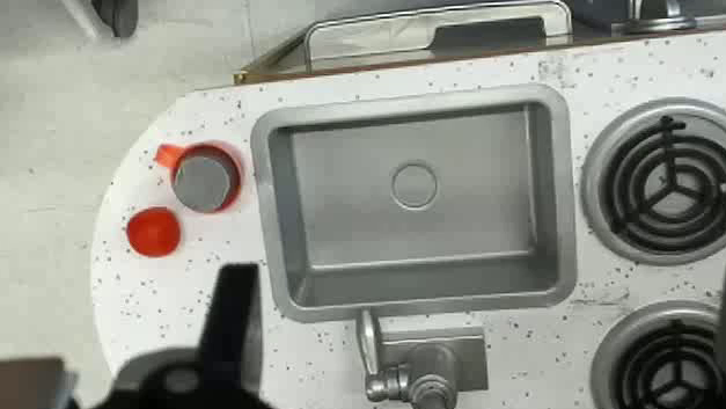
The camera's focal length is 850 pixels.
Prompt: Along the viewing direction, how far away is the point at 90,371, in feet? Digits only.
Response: 4.6

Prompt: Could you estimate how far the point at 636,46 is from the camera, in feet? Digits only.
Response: 2.0

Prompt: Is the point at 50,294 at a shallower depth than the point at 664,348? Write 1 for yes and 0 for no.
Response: 0

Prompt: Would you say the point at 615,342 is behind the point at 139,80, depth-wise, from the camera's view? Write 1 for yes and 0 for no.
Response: 0

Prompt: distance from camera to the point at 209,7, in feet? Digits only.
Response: 4.0

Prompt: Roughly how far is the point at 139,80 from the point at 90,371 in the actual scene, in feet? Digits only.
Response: 1.6

